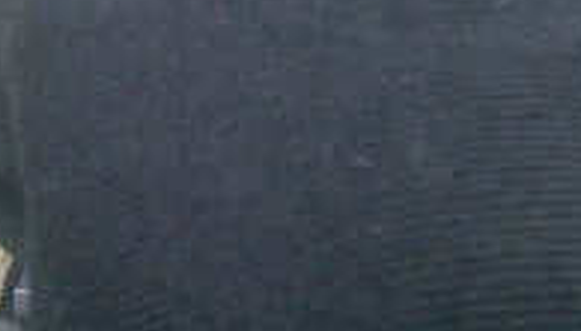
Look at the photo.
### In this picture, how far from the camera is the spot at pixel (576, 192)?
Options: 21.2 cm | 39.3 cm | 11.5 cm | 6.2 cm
6.2 cm

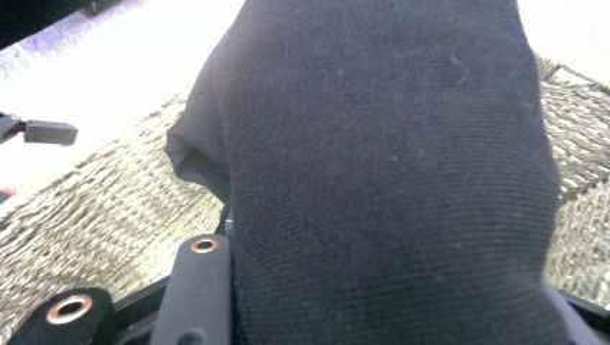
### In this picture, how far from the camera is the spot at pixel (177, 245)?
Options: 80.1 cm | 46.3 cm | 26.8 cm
26.8 cm

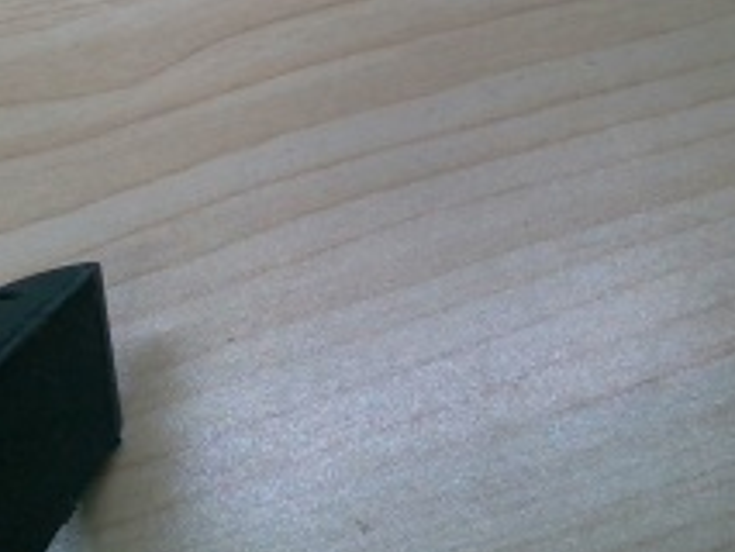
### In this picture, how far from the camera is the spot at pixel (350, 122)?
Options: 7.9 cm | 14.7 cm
14.7 cm

